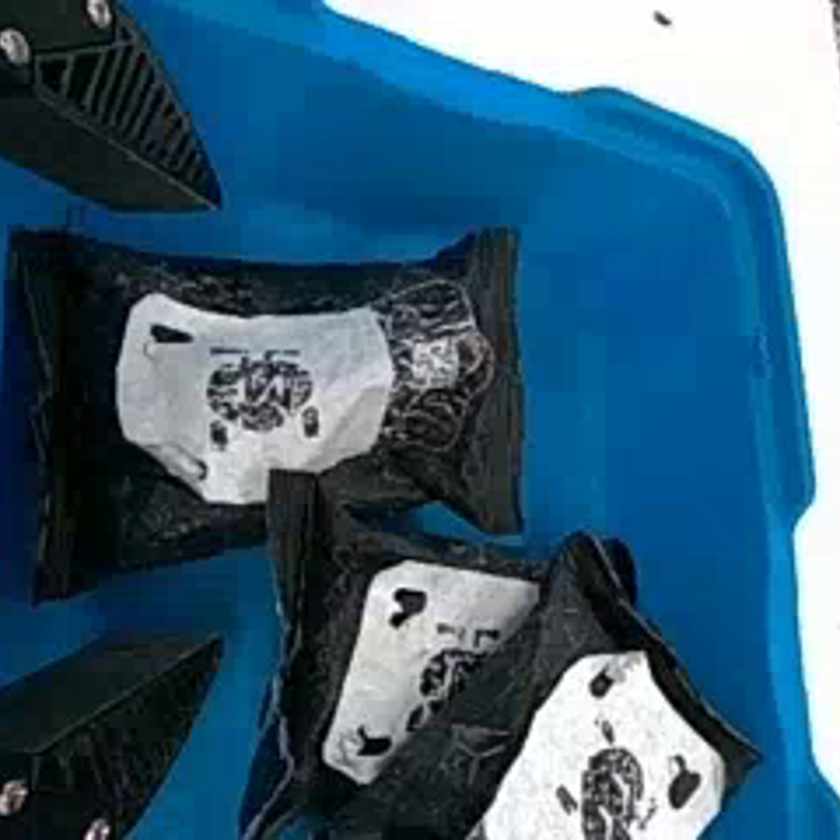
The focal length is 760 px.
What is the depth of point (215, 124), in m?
0.199
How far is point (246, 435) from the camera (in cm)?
18.2
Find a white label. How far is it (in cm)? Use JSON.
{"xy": [442, 614], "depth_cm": 19.0}
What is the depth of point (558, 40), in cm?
31.7
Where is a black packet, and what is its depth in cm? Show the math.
Pixel: (127, 516)
Edges: (33, 414), (519, 402)
Size in the image = sqrt((519 - 33)**2 + (414 - 402)**2) = 486 px
Actual size ~ 12.3 cm
Depth = focal length * actual size / size in the image = 760 * 12.3 / 486 = 19.2 cm
